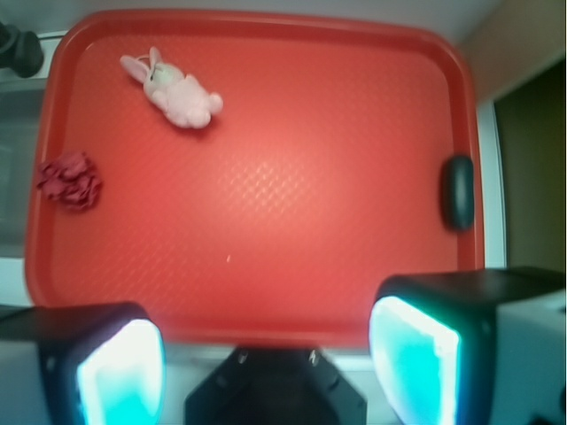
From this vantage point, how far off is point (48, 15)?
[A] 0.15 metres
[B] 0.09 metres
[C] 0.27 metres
[C]
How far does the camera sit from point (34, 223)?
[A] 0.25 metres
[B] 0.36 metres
[A]
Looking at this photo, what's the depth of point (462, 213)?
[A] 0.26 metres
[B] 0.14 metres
[A]
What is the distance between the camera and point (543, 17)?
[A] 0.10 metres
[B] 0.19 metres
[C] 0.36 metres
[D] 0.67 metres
[B]
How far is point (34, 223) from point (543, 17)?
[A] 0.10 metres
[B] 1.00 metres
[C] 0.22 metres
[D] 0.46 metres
[D]
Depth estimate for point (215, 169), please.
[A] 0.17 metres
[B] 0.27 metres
[B]
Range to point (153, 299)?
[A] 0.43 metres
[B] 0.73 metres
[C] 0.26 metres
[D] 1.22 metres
[C]
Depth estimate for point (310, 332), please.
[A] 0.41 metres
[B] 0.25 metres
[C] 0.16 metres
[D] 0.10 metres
[B]
